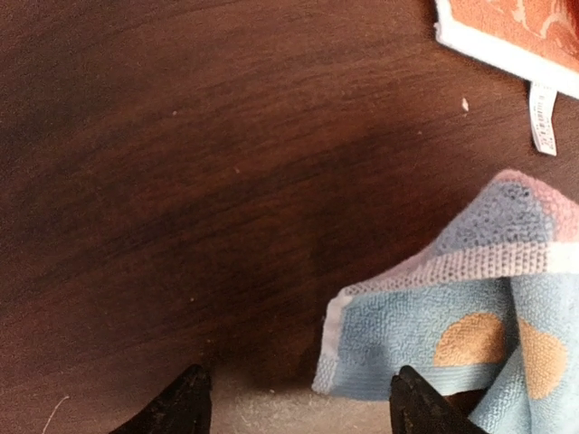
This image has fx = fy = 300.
The camera is separated from the towel at <479, 311> by 9.7 cm.
Compared with the fingertips, the cloth at <527, 38> sits off to the side by 10.5 cm to the right.
Measured from the camera, the cloth at <527, 38> is 9.4 cm away.
In the photo, the towel at <479, 311> is found to the right of the gripper.
Aiming the end effector at the towel at <479, 311> requires, in the camera image, a move up.
